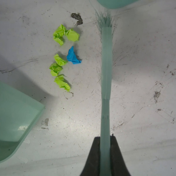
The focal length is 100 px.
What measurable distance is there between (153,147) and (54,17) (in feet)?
1.25

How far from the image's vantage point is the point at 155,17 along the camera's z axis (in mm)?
203

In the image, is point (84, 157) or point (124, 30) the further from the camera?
point (84, 157)

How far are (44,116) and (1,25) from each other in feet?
0.74

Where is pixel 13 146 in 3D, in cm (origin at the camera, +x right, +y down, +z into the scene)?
(-15.4, 11.6, 24.2)

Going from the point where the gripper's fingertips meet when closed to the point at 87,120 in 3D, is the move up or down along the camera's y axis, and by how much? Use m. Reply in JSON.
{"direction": "down", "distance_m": 0.027}

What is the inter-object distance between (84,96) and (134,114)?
0.13 meters

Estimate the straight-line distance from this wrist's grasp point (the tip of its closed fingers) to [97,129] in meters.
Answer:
0.16

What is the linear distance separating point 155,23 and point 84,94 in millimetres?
228

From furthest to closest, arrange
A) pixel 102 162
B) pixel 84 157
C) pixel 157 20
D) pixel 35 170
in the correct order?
pixel 35 170
pixel 84 157
pixel 157 20
pixel 102 162

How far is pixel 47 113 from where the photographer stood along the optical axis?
0.877 ft

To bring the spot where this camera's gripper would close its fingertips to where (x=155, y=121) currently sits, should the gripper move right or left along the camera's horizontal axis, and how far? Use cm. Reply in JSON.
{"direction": "right", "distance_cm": 15.3}

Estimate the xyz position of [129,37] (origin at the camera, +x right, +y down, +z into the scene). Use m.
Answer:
(0.098, -0.112, 0.217)

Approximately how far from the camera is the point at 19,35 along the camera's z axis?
262 millimetres

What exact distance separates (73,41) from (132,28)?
5.58 inches

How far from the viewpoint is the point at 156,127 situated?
0.22 metres

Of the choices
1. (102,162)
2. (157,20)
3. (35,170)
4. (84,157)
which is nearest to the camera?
(102,162)

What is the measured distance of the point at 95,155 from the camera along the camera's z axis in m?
0.07

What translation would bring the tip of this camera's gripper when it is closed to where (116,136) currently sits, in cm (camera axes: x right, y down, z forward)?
(5.8, 6.6, 14.8)

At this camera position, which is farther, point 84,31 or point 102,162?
point 84,31

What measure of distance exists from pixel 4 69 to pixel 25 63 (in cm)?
5.4

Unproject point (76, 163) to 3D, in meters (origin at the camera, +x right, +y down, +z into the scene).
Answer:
(-0.026, 0.179, 0.266)

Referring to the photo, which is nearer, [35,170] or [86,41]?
[86,41]

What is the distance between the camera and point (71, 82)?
0.25 m

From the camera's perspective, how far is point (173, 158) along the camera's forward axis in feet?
0.73

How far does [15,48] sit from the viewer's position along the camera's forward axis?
266mm

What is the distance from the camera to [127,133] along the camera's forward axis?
0.24 metres
